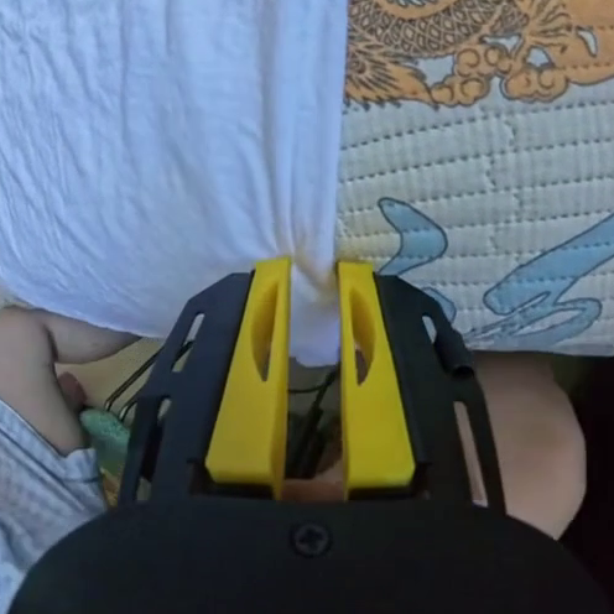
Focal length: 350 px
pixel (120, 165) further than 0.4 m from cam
nope
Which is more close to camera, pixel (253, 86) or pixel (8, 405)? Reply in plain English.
Going with pixel (253, 86).
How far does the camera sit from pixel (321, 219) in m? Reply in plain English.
0.156 m, roughly.
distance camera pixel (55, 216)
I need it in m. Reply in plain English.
Roughly 0.248 m from the viewpoint.
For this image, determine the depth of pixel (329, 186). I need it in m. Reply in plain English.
0.147 m or so.
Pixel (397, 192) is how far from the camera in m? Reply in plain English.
About 0.137 m from the camera.
